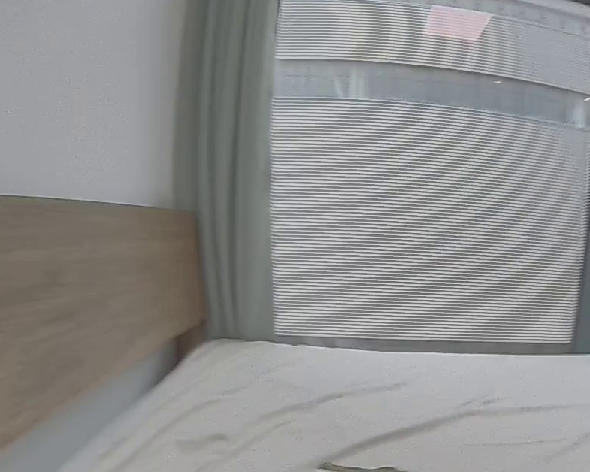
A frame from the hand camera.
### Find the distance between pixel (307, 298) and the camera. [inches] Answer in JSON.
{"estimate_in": 60.2}

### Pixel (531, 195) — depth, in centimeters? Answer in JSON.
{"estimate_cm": 143.0}

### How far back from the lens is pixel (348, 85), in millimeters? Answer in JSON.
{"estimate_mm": 1537}

